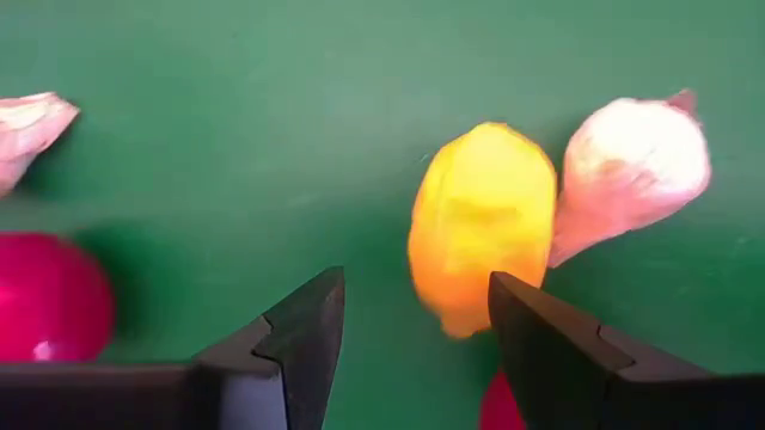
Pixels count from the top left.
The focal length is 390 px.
To drag the red fruit at (56, 311) away from the garlic bulb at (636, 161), should I pull it rightward in the picture? -> no
Along the camera's left-right direction, which way would the garlic bulb have to move to get farther from the red fruit at (56, 311): right or left? -> right
Pushing a blind up over this picture from the bottom, which disappears first: the garlic bulb or the red fruit at (56, 311)? -> the red fruit
